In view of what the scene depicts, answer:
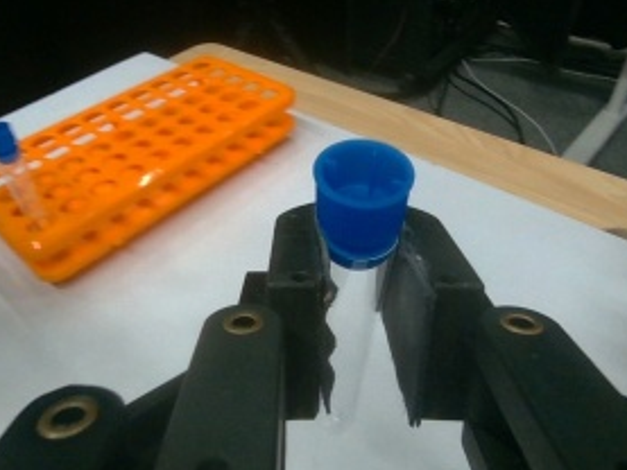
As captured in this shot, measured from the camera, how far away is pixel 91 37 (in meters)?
1.165

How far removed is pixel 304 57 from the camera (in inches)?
61.99

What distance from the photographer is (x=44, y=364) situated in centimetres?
28.6

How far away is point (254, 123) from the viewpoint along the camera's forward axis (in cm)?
38.4

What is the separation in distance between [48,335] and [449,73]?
1.777 metres

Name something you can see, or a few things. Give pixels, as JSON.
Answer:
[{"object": "clear tube", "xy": [351, 335]}]

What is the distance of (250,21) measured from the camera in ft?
5.081

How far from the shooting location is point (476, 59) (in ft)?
6.166

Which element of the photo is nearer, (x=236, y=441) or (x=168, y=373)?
(x=236, y=441)

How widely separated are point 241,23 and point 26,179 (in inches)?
56.72

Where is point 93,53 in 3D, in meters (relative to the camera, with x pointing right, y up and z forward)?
(-0.542, 0.451, 1.187)

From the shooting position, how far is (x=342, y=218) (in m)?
0.067

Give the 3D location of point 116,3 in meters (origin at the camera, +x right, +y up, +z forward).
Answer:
(-0.496, 0.586, 1.208)

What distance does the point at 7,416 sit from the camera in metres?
0.264

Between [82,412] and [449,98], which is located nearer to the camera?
[82,412]

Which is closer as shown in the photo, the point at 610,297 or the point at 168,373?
the point at 168,373

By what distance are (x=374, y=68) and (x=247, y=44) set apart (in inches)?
16.43

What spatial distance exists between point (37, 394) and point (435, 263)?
275 mm
